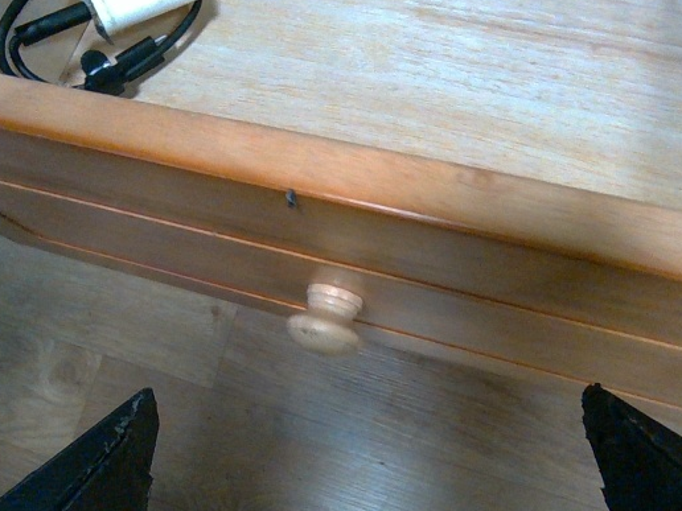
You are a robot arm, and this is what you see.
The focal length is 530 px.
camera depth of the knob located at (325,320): 16 cm.
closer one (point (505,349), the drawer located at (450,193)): The drawer located at (450,193).
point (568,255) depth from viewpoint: 10 cm.
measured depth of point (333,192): 10 cm.
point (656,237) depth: 10 cm.
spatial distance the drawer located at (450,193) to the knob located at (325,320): 7 cm.
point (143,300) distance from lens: 54 cm.
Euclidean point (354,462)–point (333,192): 41 cm.
